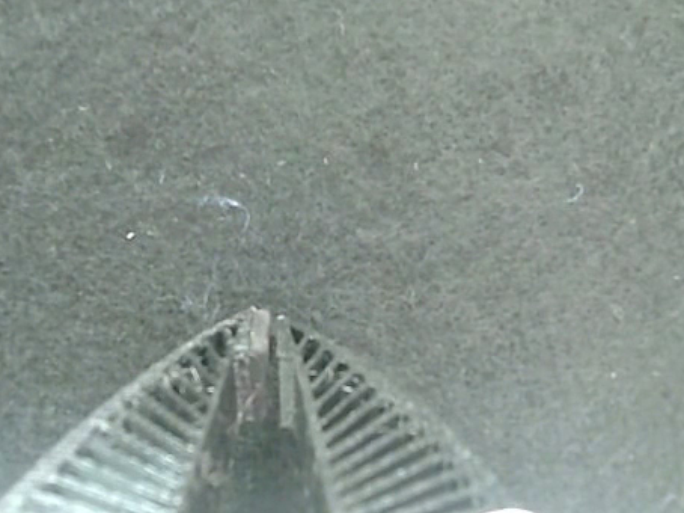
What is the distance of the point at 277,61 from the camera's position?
131 millimetres

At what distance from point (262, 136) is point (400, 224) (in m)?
0.031

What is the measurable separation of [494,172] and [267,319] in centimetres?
5.1

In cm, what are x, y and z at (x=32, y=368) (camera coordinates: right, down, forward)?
(-6.0, 2.2, 13.0)

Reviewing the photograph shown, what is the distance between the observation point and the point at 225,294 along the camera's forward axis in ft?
0.429

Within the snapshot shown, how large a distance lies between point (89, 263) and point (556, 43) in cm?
9.9

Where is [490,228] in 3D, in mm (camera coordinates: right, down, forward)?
(28, -5, 131)

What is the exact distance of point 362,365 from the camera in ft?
0.361

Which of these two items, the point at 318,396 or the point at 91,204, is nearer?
the point at 318,396

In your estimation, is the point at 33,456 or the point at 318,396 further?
the point at 33,456

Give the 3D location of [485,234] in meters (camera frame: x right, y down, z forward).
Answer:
(0.027, -0.004, 0.131)

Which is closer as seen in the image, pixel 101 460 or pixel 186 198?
pixel 101 460

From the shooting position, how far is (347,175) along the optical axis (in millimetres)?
131

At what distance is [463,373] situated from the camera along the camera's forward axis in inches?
5.20

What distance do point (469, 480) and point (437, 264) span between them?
0.049 m

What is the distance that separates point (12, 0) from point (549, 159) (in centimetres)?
10.9

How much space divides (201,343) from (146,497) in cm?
3.3

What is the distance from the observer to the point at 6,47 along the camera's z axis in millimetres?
130

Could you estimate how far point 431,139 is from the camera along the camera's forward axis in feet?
0.430

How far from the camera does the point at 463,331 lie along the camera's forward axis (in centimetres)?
13.2

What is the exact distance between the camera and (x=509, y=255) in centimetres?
13.1
